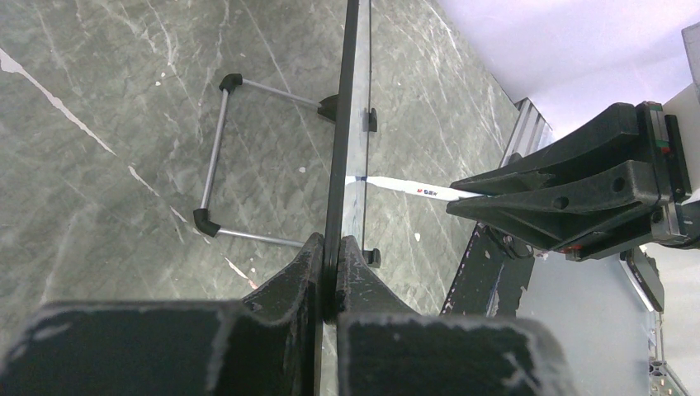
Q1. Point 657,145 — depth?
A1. 0.184 m

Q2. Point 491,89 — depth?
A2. 0.655 m

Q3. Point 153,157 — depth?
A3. 0.278 m

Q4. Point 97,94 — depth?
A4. 0.269 m

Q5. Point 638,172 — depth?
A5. 0.178 m

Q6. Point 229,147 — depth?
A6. 0.318 m

